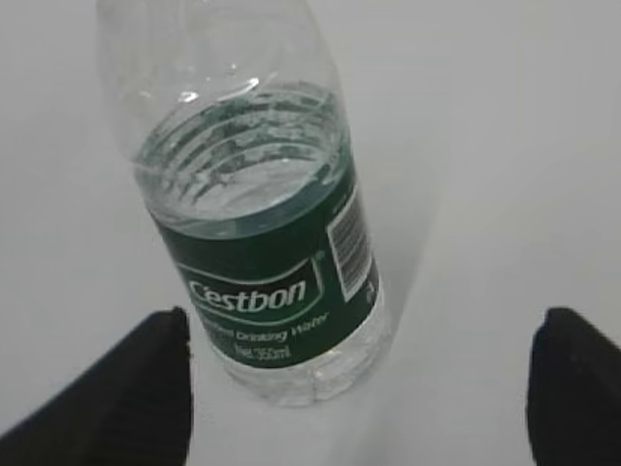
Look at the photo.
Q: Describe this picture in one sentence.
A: A clear plastic C'estbon drinking water bottle with a green label stands on a plain pale surface, with dark, blurry gripper fingers at the lower left and right edges.
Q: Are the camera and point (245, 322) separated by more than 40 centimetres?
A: No
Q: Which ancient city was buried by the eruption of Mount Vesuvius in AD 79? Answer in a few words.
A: Pompeii (along with Herculaneum)
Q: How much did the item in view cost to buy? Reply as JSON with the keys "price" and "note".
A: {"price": null, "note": "The photo doesn't show what it cost, so I can't tell."}
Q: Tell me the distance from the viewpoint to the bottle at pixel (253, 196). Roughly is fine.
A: 18 centimetres
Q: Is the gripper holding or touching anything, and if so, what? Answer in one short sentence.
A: The gripper doesn't appear to be holding anything.
